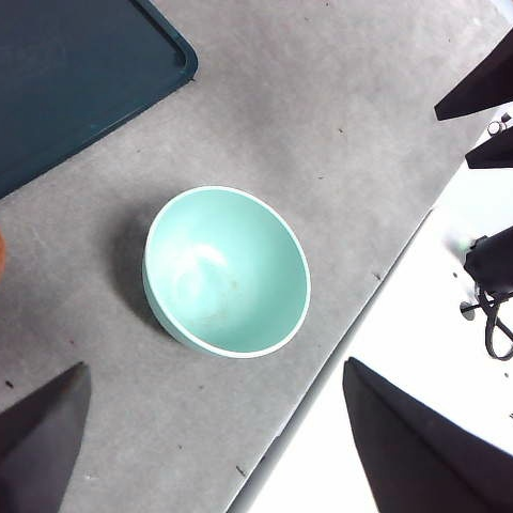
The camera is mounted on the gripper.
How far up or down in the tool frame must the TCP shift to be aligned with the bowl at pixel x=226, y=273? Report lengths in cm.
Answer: 7.1 cm down.
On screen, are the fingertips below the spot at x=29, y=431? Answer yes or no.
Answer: No.
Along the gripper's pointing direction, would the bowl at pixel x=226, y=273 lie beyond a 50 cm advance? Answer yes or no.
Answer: No.
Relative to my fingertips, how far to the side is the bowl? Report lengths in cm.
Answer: 0.5 cm right.
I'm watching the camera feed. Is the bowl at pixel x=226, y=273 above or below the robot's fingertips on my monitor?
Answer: Above.
